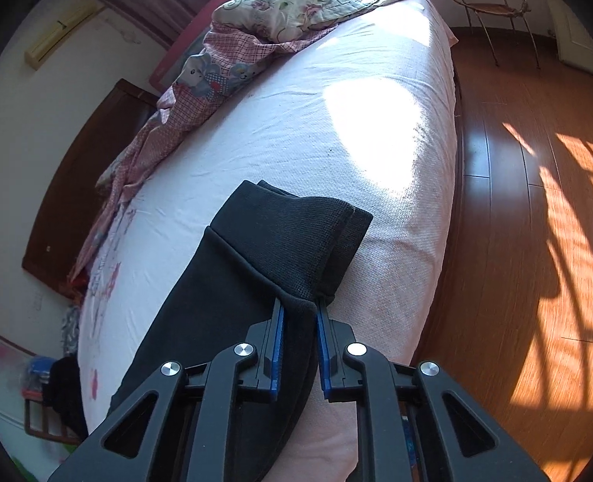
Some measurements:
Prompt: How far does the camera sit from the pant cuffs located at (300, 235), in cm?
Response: Approx. 13.5 centimeters.

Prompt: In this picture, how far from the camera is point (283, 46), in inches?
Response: Approx. 13.8 inches.

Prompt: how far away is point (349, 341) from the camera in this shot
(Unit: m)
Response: Approx. 0.085 meters.

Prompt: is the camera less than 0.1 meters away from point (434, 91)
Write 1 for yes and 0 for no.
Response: 0

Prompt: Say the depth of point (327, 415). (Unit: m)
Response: Approx. 0.120 meters.

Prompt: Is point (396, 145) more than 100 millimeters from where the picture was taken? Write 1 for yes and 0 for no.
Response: 1

